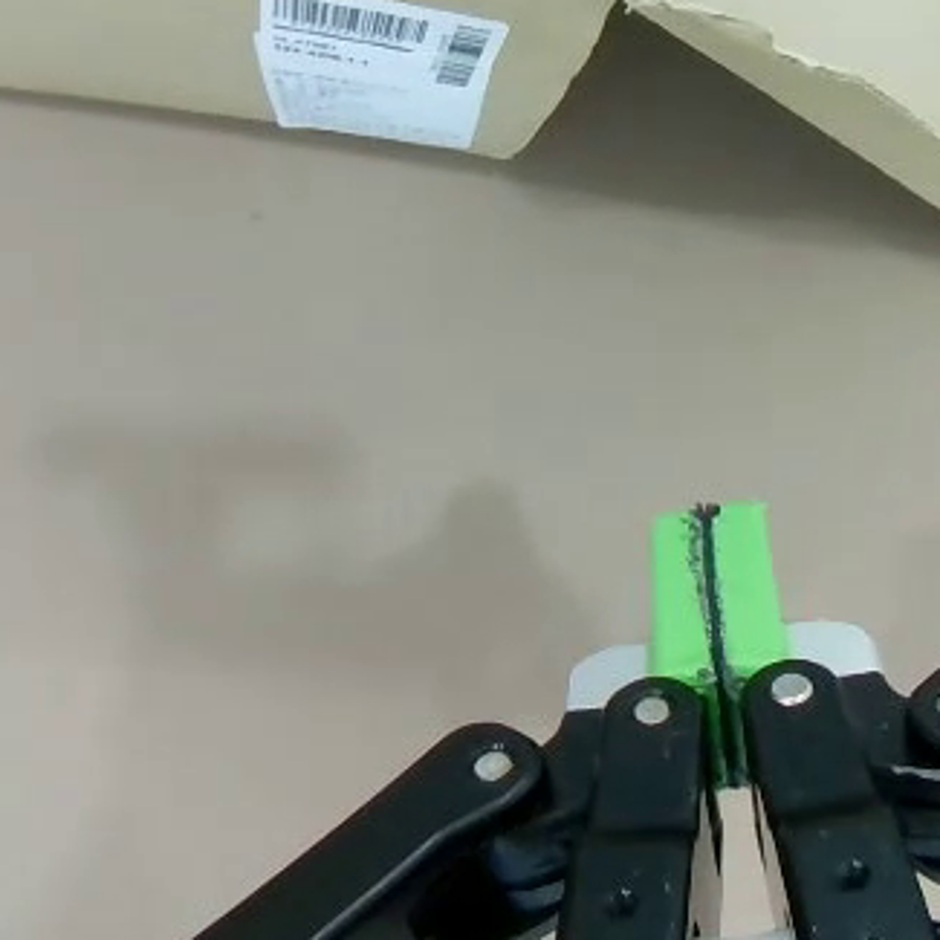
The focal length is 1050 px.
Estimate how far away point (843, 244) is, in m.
0.32
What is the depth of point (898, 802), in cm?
9.8
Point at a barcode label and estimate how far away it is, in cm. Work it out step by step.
Location: (380, 56)
Edge pixels: (259, 50), (487, 88)
Apparent span = sqrt((487 - 259)^2 + (88 - 50)^2) = 231 px
True span: about 5.2 cm
Distance from the camera = focal length * true span / apparent span = 1050 * 5.2 / 231 = 23.6 cm
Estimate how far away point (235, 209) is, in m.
0.28
